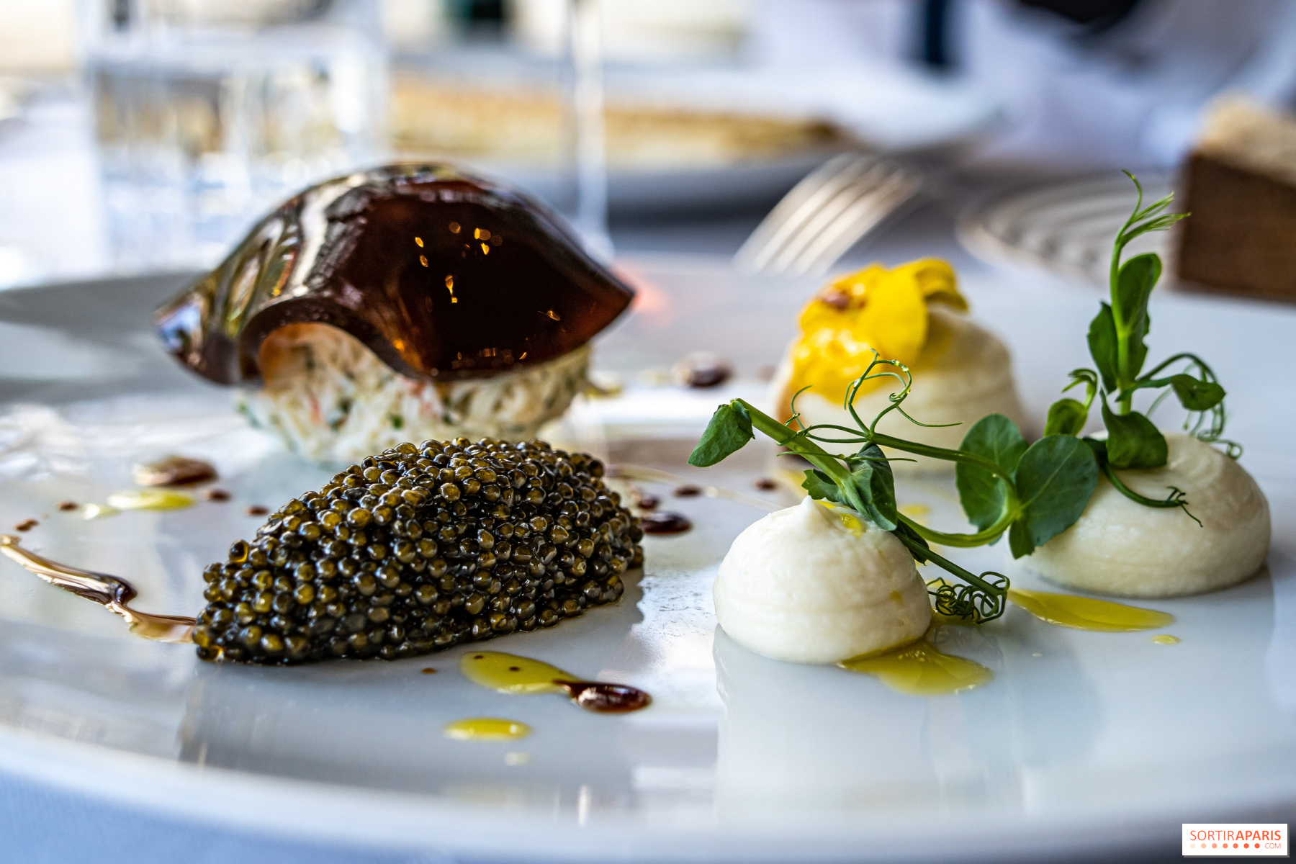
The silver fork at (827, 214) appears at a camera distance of 46 cm.
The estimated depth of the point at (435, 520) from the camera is 28 cm.
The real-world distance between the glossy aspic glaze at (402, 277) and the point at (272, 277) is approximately 2 cm.
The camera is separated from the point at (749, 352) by 39 cm.
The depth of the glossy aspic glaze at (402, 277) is 32 cm.
